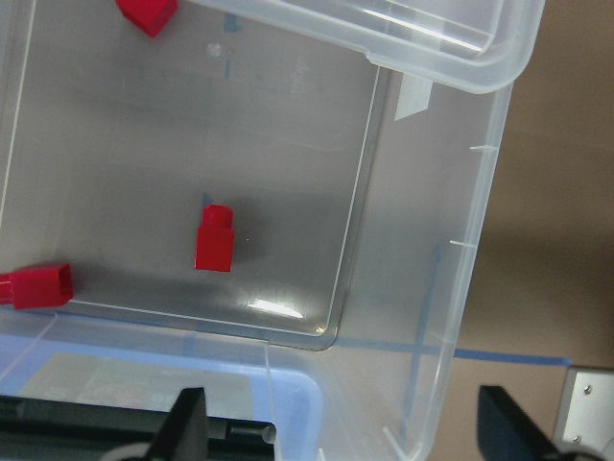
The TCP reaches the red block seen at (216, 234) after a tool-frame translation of 9.3 cm to the left, 3.2 cm up and 22.6 cm forward.
